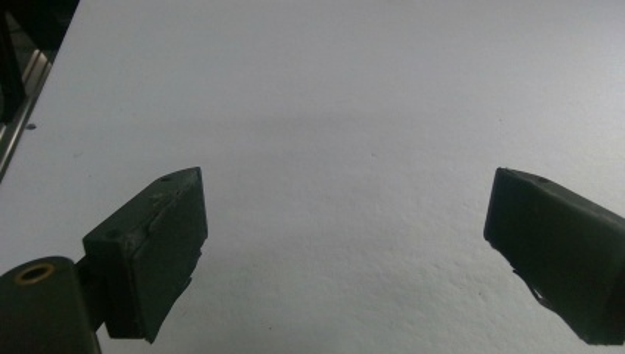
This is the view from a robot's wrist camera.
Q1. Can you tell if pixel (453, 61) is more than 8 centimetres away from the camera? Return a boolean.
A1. True

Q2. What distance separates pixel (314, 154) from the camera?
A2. 13.9 centimetres.

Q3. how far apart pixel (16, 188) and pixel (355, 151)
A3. 13.5 centimetres.

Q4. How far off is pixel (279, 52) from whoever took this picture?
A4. 17.7 centimetres.

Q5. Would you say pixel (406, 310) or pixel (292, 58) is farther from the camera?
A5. Pixel (292, 58).

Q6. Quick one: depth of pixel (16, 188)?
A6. 12.1 centimetres.

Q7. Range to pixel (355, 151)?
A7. 14.2 centimetres.

